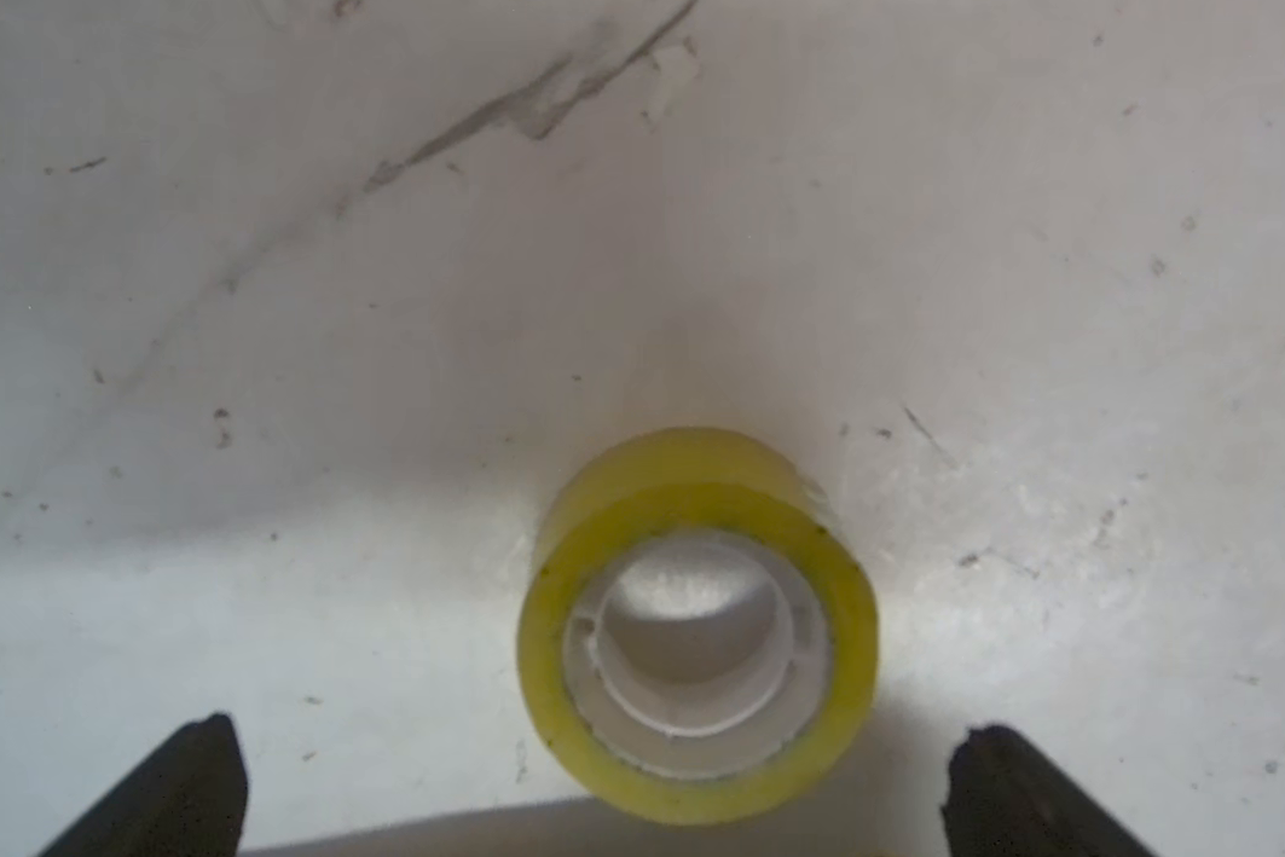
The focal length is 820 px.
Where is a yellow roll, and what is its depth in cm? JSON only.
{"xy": [692, 740], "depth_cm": 11.9}
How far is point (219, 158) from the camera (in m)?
0.12
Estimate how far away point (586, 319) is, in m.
0.12
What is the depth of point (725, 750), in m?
0.12
